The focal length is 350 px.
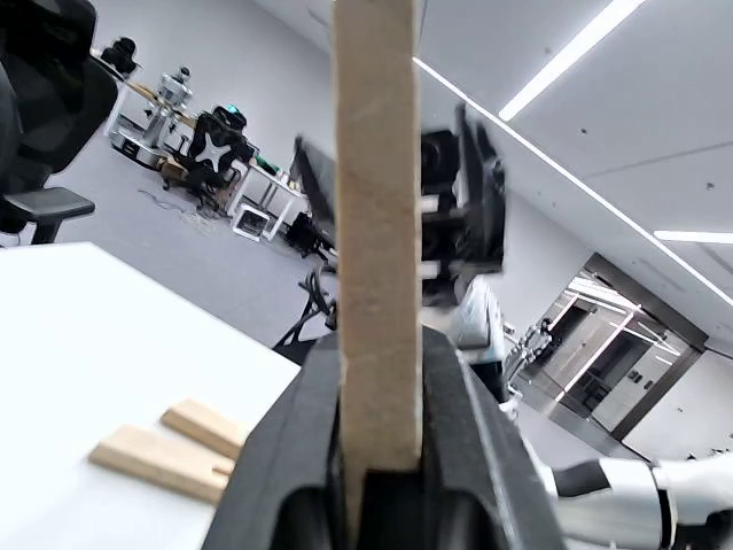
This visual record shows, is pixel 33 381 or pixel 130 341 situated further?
pixel 130 341

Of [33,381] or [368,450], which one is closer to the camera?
[368,450]

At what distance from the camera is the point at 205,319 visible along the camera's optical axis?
602 millimetres

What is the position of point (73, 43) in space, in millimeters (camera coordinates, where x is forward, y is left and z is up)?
(901, 710, 560)

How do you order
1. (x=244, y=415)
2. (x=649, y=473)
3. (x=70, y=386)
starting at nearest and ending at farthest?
(x=649, y=473) < (x=70, y=386) < (x=244, y=415)

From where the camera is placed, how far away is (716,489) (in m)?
0.255

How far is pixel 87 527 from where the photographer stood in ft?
0.820

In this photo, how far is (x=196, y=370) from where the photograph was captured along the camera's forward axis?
18.74 inches

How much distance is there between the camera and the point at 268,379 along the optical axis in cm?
55.2

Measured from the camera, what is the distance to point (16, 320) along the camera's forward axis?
1.268 ft

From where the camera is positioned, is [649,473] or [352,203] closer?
[352,203]

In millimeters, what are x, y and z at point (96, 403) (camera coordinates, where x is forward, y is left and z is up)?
(349, 270, -129)

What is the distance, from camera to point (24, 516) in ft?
0.767

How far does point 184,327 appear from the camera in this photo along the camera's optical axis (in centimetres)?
54.7

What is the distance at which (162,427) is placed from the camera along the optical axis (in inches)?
14.42

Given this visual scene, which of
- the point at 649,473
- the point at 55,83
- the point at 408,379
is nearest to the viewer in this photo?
the point at 408,379

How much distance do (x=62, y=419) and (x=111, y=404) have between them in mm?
46

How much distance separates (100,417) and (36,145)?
2.954 feet

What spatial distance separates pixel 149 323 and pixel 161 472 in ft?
0.866

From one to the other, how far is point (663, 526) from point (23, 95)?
4.498ft

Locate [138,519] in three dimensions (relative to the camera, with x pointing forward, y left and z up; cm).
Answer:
(27.2, 18.4, -19.7)

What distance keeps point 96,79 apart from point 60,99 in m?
0.100

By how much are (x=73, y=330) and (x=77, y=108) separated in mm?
803
